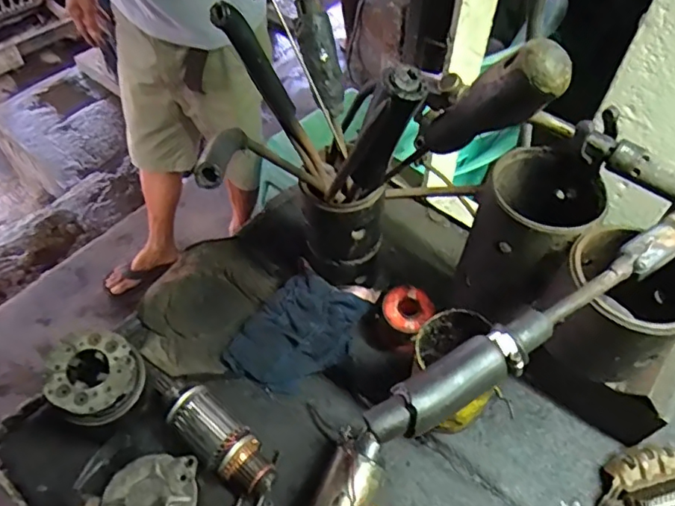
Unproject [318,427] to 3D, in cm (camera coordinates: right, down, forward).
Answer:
(-1.9, 17.2, 53.0)

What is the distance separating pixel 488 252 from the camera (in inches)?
17.70

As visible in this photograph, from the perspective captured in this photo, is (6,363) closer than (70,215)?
Yes

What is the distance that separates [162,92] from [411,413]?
3.330 ft

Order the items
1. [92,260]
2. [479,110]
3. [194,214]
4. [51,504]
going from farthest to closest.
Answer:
[194,214] > [92,260] > [51,504] > [479,110]

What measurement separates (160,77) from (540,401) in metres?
0.937

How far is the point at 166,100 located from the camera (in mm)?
1143

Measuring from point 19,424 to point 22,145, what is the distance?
237.7 cm

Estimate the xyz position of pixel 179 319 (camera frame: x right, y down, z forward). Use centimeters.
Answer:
(-17.5, 7.4, 59.7)

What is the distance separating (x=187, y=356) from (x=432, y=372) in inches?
13.54

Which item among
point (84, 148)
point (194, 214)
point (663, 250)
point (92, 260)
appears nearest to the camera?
point (663, 250)

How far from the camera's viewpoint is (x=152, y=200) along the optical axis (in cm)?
148.0

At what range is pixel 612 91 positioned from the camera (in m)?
0.622

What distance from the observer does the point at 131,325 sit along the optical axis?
0.586m

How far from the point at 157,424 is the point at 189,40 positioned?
0.748 metres

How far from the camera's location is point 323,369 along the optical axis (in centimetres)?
57.3

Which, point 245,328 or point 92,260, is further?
point 92,260

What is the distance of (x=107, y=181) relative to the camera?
2.188 metres

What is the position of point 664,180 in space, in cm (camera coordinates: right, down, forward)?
(23.5, -5.2, 39.0)

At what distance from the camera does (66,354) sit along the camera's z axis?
1.482 feet

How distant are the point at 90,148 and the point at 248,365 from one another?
7.149 feet

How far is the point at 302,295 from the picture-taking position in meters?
0.573

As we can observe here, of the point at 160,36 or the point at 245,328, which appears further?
the point at 160,36
